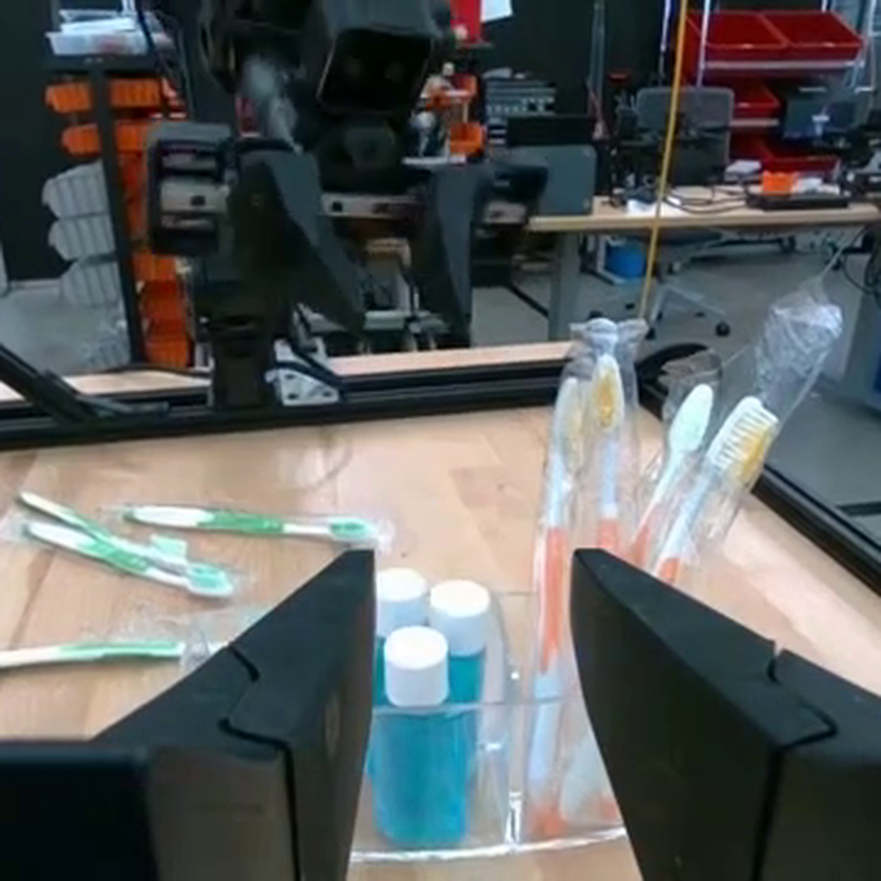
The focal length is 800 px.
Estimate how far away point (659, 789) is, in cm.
7.8
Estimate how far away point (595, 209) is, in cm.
239.2
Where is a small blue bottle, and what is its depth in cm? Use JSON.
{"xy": [422, 762], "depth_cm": 29.0}
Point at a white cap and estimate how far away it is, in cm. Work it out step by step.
Position in the image: (417, 647)
Edge pixels: (416, 627), (416, 706)
Span in the image = 706 - 627 = 79 px
True span ≈ 2.7 cm
Distance = focal length * true span / span in the image = 800 * 2.7 / 79 = 27.3 cm
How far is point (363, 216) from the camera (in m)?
0.355
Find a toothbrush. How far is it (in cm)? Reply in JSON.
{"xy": [737, 453], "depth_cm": 29.0}
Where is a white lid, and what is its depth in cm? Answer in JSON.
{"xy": [400, 583], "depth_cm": 31.5}
